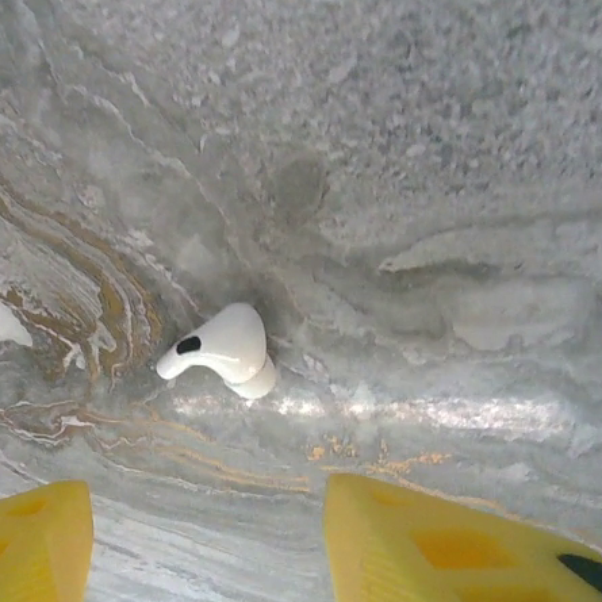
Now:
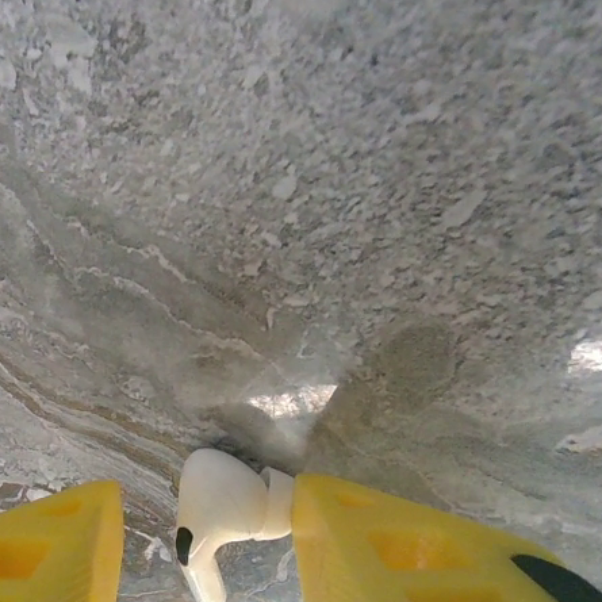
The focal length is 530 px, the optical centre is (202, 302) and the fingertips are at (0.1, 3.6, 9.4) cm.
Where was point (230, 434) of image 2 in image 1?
[156, 244]
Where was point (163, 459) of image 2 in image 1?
[98, 265]
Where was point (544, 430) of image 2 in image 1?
[372, 253]
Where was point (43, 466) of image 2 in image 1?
out of view
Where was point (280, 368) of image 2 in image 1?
[202, 186]
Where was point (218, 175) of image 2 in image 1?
[187, 22]
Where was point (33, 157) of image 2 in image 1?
out of view
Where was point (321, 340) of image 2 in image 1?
[235, 164]
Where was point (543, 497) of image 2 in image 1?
[366, 311]
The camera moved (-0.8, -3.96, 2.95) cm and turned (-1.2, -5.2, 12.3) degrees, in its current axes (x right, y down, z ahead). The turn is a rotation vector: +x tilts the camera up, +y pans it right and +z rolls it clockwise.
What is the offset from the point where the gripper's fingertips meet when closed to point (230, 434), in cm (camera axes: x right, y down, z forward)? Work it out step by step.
Match in image 1: (156, 244)
Lens distortion: small
Corrected for the turn = (156, 244) rotated by (1.2, 5.2, -12.3) degrees = (191, 239)
Shift in y = 239 - 434 = -195 px
Pixels from centre = 239 - 302 = -63 px
Depth = (focal length * move down - pixels from centre * move ahead) / shift = (530 * (-3.96) - (-63) * 2.95) / (-195) = (-2098.8 - (-185.85)) / (-195) = -1912.95 / (-195) = 9.8 cm
Right of the camera = (x - centre x) * depth / focal length = (230 - 202) * 9.8 / 530 = 0.5 cm
Down from the camera = (y - centre y) * depth / focal length = (434 - 302) * 9.8 / 530 = 2.4 cm
From the fingertips = (right, down, depth) - fingertips = (0.5, 2.4, 9.8) - (0.1, 3.6, 9.4) = (0.4, -1.2, 0.4) cm
Between the fingers? maybe
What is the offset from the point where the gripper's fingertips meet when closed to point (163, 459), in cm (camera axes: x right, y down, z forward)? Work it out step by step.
Match in image 1: (98, 265)
Lens distortion: small
Corrected for the turn = (98, 265) rotated by (1.2, 5.2, -12.3) degrees = (140, 272)
Shift in y = 272 - 459 = -187 px
Pixels from centre = 272 - 302 = -30 px
Depth = (focal length * move down - pixels from centre * move ahead) / shift = (530 * (-3.96) - (-30) * 2.95) / (-187) = (-2098.8 - (-88.5)) / (-187) = -2010.3 / (-187) = 10.8 cm
Right of the camera = (x - centre x) * depth / focal length = (163 - 202) * 10.8 / 530 = -0.8 cm
Down from the camera = (y - centre y) * depth / focal length = (459 - 302) * 10.8 / 530 = 3.2 cm
From the fingertips = (right, down, depth) - fingertips = (-0.8, 3.2, 10.8) - (0.1, 3.6, 9.4) = (-0.9, -0.4, 1.4) cm
Between the fingers? maybe
